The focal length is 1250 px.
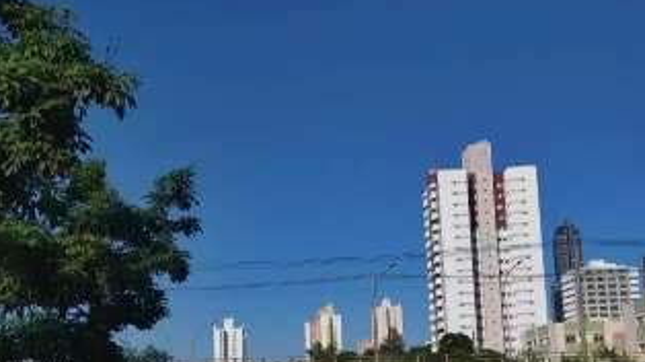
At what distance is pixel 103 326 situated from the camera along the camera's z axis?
32.2 meters

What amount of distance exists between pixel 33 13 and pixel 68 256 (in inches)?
673

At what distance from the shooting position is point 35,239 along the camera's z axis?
22704 mm

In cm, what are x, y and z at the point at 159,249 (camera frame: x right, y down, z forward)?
(-460, 194, 3511)

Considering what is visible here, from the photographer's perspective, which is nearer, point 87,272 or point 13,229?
point 13,229

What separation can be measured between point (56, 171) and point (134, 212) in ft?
71.1

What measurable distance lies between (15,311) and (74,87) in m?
19.0

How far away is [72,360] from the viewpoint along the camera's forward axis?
101 ft

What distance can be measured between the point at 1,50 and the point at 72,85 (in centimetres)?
88

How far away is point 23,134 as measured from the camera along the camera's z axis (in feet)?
39.9

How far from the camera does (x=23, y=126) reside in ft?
40.0

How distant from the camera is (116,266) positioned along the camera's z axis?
106 feet

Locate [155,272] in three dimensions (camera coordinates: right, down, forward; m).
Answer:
(-4.62, 2.52, 34.40)

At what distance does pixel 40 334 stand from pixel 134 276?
3828 mm

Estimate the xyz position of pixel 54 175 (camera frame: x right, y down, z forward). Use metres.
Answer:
(-2.76, -0.05, 12.76)

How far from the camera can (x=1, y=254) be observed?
14901mm

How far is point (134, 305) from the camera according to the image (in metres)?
33.1

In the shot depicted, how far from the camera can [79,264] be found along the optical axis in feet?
98.0

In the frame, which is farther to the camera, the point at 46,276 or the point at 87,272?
the point at 87,272

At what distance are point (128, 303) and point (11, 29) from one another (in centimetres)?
2025
